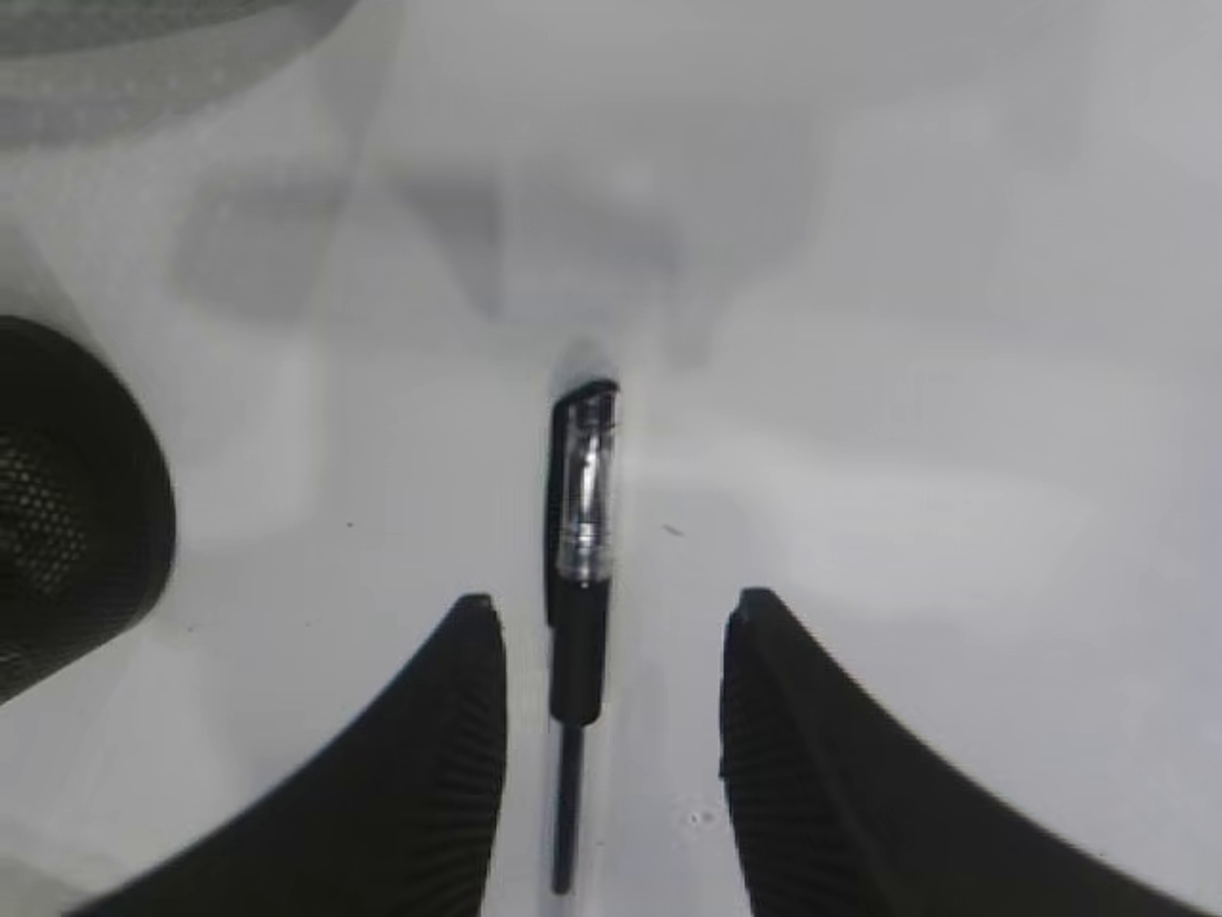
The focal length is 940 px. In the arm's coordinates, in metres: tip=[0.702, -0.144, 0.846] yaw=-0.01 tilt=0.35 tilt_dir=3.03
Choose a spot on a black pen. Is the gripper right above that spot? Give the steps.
Black pen: pixel (583, 419)
Spot straight below the gripper: (699, 458)
Gap right in the image ≈ -0.019 m
Gap up in the image ≈ 0.007 m
Image right, in the arm's axes = (cos(yaw), sin(yaw)) = (cos(-0.01), sin(-0.01)) = (1.000, -0.010)
Image up, in the arm's axes = (-sin(yaw), cos(yaw)) = (0.010, 1.000)
Move = gap right × image right + gap up × image up = -0.019 × (1.000, -0.010) + 0.007 × (0.010, 1.000) = (-0.019, 0.007) m
New position = tip + move = (0.702, -0.144) + (-0.019, 0.007) = (0.683, -0.137) m
Distance to move = √((-0.019)² + 0.007²) = 0.02025 m
Lined up (within 0.02 m)? 0.02025 ≥ 0.02, so no
